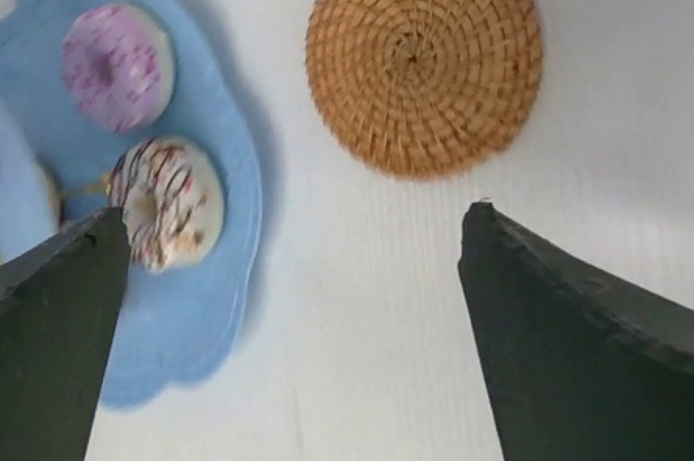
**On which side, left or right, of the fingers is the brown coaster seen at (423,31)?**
The brown coaster seen at (423,31)? right.

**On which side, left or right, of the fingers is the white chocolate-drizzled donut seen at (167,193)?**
The white chocolate-drizzled donut seen at (167,193)? left.

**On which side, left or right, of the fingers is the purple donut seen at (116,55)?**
The purple donut seen at (116,55)? left.

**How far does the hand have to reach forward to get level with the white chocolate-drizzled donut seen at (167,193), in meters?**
It's 0.110 m.

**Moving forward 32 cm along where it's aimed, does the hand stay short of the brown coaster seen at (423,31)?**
No

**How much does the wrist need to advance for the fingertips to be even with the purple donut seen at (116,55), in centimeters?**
Approximately 17.0 cm.

